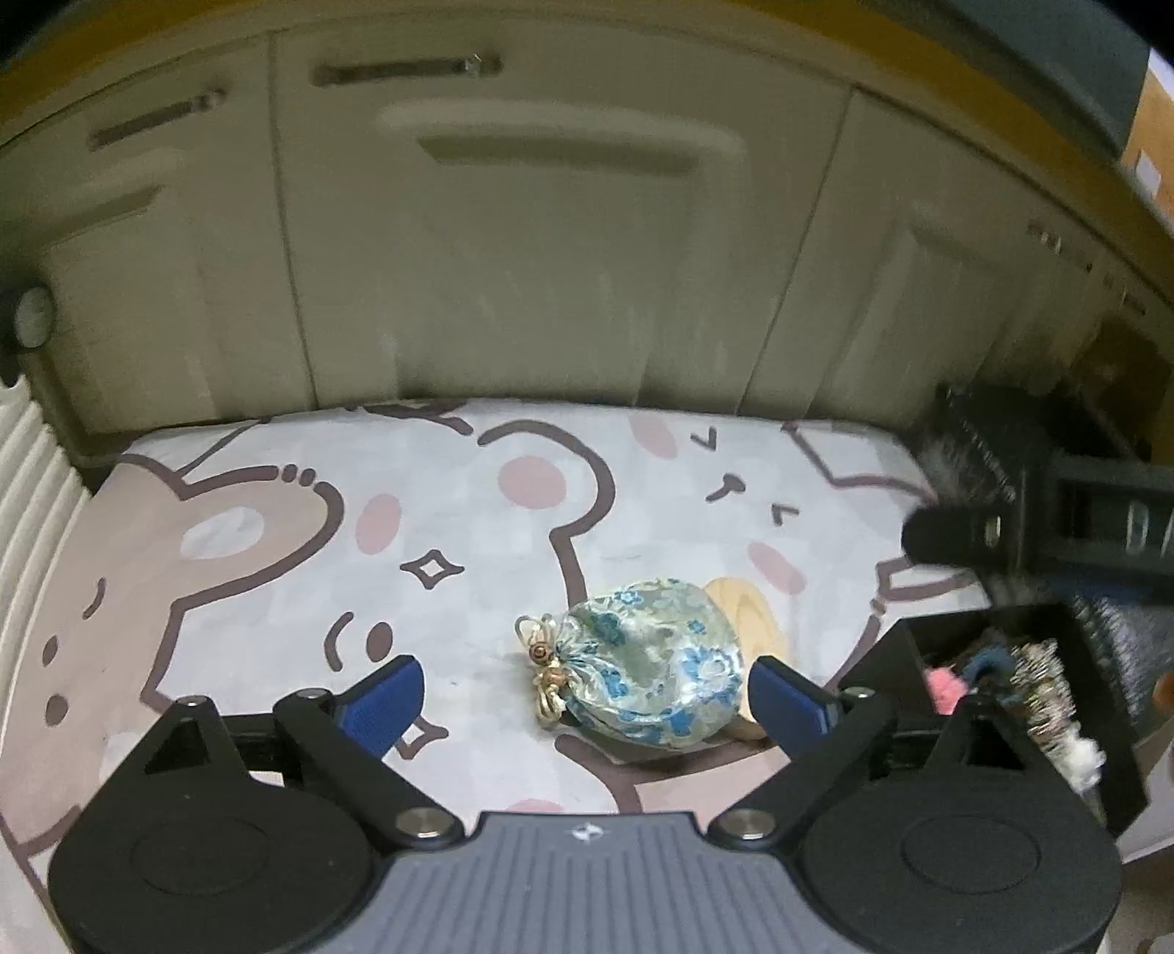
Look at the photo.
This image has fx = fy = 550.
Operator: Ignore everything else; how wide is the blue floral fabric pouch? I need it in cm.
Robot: about 9.5cm
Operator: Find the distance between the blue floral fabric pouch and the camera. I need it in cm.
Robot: about 23.1cm
